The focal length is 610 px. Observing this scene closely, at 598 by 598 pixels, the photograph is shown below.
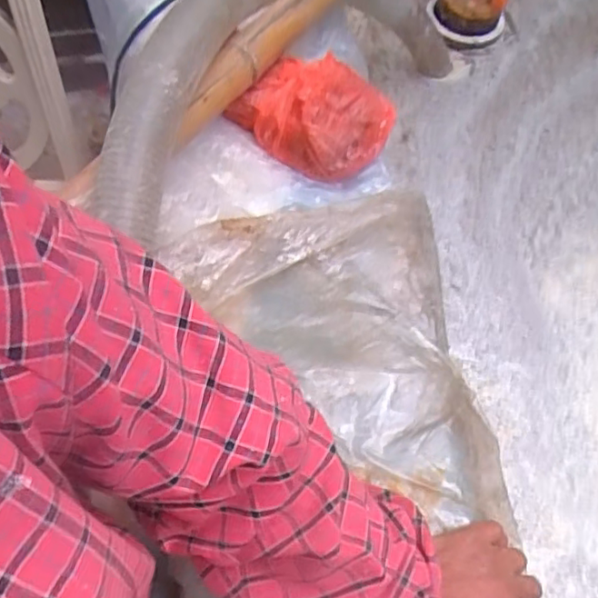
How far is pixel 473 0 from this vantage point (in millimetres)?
977

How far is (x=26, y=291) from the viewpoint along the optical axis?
195 mm

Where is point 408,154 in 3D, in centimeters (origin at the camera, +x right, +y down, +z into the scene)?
(16.4, -21.6, 91.7)

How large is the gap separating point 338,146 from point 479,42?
0.562m

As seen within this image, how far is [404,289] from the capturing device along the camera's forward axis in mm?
565

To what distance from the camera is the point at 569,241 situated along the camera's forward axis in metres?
0.844

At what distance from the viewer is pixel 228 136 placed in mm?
650

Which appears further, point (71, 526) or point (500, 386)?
point (500, 386)

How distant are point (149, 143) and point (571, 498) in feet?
1.862

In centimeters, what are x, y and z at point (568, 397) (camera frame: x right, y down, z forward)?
(32.0, 11.7, 73.0)

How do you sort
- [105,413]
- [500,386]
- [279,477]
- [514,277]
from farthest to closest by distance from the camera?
[514,277]
[500,386]
[279,477]
[105,413]

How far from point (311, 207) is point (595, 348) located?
0.433m

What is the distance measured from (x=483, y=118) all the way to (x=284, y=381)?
0.722 m

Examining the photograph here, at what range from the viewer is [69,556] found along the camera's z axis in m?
0.217

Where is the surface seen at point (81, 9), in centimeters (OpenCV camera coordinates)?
(-53.3, -70.9, 148.8)

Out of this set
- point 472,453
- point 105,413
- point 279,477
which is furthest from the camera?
point 472,453

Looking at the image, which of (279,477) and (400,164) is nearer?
(279,477)

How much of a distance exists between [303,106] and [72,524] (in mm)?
454

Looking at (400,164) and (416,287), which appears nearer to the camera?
(416,287)

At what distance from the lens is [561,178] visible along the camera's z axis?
2.877ft

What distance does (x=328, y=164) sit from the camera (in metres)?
0.606

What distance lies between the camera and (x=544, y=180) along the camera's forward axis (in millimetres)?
877

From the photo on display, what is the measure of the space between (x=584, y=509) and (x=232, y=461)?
51.2 centimetres
